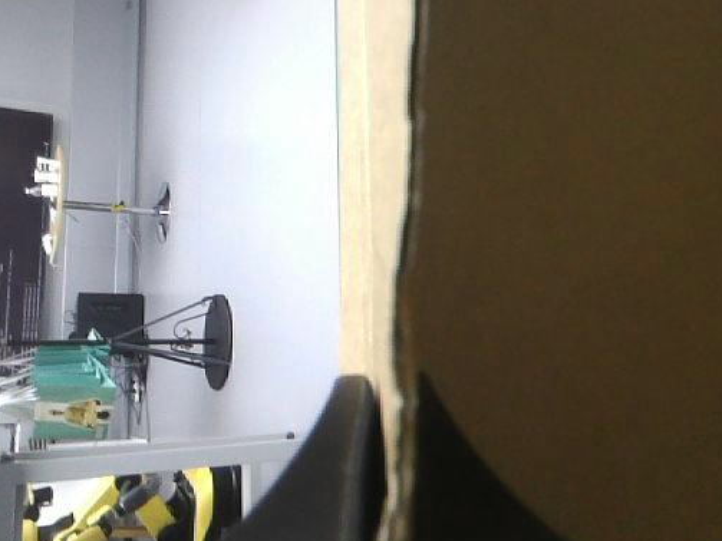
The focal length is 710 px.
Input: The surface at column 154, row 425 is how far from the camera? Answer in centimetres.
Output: Somewhere near 413.4 centimetres.
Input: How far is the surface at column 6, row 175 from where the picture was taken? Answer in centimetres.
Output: Around 419.9 centimetres.
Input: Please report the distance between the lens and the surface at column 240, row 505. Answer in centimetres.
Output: About 270.6 centimetres from the camera.
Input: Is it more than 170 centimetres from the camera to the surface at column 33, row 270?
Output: yes
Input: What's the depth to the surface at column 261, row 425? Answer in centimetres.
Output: The camera is 273.3 centimetres from the surface at column 261, row 425.
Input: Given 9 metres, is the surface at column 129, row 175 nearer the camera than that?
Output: yes
